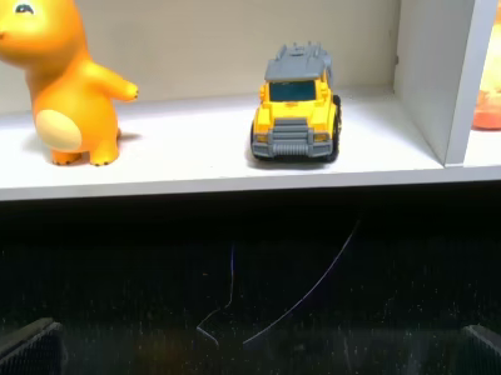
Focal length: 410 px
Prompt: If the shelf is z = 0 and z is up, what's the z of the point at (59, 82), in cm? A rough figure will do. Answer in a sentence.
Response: It's 7 cm up.

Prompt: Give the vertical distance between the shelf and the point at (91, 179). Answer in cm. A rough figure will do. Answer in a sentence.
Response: It's 0 cm up.

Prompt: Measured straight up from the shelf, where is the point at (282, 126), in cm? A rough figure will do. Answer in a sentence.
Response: It's 3 cm up.

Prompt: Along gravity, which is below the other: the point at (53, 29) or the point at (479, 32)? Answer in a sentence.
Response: The point at (479, 32) is lower.

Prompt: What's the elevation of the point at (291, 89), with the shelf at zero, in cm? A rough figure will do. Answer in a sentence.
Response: Its height is 5 cm.

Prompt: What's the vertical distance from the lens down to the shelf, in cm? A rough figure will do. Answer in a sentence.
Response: It's 15 cm up.

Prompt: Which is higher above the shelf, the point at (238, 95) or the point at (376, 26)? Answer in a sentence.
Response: It's the point at (376, 26).

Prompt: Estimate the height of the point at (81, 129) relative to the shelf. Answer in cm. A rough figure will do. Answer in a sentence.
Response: It's 3 cm up.

